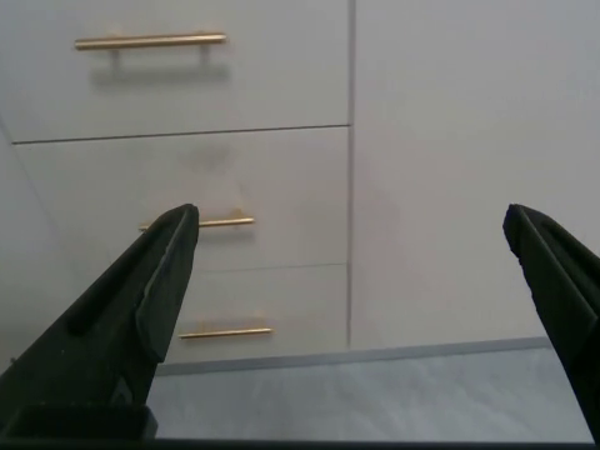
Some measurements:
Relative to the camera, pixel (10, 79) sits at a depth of 44 centimetres.
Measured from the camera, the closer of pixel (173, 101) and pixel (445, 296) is pixel (173, 101).
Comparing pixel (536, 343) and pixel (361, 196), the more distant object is pixel (536, 343).
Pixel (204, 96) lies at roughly 45 centimetres from the camera.
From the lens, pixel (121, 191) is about 52 centimetres away.
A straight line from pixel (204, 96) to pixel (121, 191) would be 17 centimetres long.
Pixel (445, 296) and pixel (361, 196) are 25 centimetres apart.
